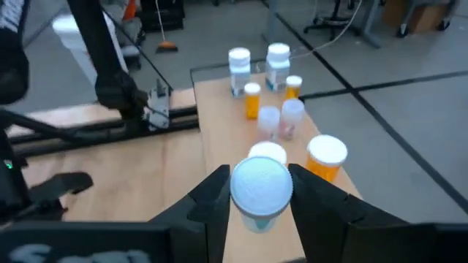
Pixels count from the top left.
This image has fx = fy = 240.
> Does a rightward nudge carry the white cap at (327,149) away from the centre or toward the centre of the image?
Options: away from the centre | toward the centre
away from the centre
> In a depth image where larger numbers mean farther from the camera, which would have the larger value, the white cap at (327,149) or the bottle at (239,53)?
Options: the bottle | the white cap
the bottle
> When handing tools across in bottom-to-top image order, which of the bottle at (239,53) or the white cap at (327,149) passes over first?
Options: the bottle | the white cap
the white cap
> With a dark bar growing down from the image's top, would the white cap at (327,149) stay uncovered longer than the bottle at (239,53)?
Options: yes | no
yes
